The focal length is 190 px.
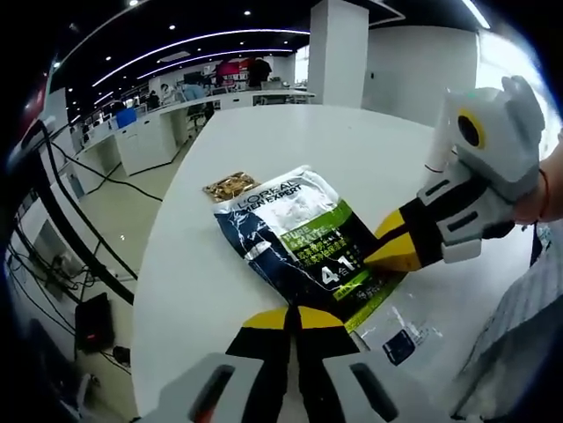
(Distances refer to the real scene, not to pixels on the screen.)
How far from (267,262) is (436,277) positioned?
15.4cm

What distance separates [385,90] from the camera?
226.9 cm

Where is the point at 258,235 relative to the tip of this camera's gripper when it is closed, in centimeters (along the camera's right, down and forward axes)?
(-2.1, -4.1, 1.5)

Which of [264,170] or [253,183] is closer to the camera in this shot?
[253,183]

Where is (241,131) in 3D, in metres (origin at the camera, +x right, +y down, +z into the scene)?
(-0.120, -0.226, 0.412)

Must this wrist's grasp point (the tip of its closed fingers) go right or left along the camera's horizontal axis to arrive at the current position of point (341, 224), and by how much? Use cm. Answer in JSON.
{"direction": "right", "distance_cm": 4.7}

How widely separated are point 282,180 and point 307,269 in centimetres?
8.8

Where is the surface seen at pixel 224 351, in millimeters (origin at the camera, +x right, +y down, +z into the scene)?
(-40, 79, 90)

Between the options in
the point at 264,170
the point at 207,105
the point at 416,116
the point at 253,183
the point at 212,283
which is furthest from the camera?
the point at 207,105

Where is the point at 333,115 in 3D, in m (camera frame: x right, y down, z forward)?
(0.174, -0.426, 0.632)

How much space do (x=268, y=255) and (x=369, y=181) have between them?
7.35 inches

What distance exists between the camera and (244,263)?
0.459 feet

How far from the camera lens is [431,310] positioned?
10.4 cm

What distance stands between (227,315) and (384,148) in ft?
1.42

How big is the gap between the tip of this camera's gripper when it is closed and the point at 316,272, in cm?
2.6

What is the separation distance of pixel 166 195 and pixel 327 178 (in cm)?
22.1

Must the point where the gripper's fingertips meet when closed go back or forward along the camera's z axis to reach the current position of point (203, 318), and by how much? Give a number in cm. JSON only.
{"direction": "back", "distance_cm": 2.0}

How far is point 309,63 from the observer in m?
2.19

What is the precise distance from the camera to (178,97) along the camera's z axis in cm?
242.8

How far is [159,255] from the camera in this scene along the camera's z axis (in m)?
0.14

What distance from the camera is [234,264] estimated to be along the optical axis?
139 mm

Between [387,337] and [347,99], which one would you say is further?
[347,99]

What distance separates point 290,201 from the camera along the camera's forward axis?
0.16 meters

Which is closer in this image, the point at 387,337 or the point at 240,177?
the point at 387,337

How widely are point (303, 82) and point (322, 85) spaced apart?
7.205 ft

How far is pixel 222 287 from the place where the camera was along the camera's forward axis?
12.4 centimetres

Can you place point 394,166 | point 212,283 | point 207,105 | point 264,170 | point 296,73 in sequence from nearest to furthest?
1. point 212,283
2. point 264,170
3. point 394,166
4. point 207,105
5. point 296,73
